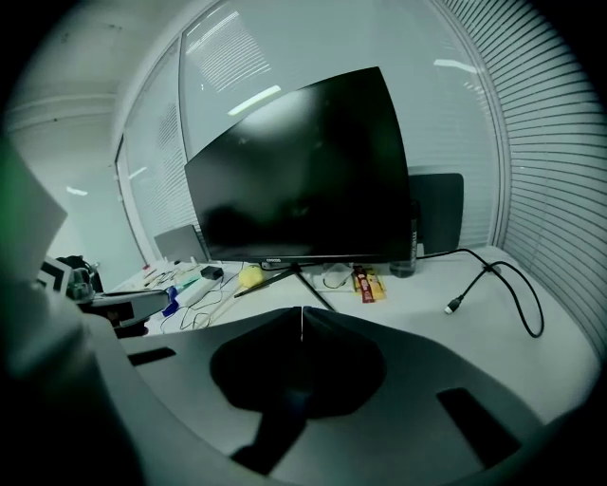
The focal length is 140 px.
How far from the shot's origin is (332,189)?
0.800 ft

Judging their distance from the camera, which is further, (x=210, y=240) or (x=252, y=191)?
(x=210, y=240)

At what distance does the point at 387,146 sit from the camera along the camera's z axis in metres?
0.18

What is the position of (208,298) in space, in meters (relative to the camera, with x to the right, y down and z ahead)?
(-0.339, 0.202, 0.427)

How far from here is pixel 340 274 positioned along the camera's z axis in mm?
361

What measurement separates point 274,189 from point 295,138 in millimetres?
109

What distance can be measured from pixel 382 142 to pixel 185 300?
0.67m

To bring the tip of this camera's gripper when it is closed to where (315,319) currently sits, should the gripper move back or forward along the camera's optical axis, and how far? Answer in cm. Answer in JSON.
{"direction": "back", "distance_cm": 2.0}

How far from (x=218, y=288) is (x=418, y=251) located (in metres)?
0.68

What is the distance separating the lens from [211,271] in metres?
0.47

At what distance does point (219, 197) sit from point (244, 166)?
0.419ft

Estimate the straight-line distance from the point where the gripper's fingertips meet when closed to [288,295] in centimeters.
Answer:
28.7

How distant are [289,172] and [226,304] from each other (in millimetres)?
410

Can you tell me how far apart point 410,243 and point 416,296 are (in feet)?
0.46

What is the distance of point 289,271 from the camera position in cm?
44.4

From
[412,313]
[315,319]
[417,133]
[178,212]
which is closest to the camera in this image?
[315,319]

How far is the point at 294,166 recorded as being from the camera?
0.830ft

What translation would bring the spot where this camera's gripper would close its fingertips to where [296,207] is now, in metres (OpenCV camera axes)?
(-0.010, -0.121, 0.176)

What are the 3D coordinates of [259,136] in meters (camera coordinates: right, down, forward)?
(-0.095, -0.220, 0.253)

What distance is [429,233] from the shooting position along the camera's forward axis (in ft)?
1.06

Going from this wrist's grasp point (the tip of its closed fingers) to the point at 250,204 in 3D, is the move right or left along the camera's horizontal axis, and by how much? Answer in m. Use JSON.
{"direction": "left", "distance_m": 0.121}

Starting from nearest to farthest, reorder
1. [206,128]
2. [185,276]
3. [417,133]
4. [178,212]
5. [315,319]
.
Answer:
[315,319]
[417,133]
[206,128]
[185,276]
[178,212]

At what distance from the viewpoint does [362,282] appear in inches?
13.22

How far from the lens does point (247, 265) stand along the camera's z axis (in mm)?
598

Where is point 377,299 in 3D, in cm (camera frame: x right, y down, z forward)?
(16.4, 13.2, 29.2)

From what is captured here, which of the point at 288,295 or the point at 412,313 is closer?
the point at 412,313
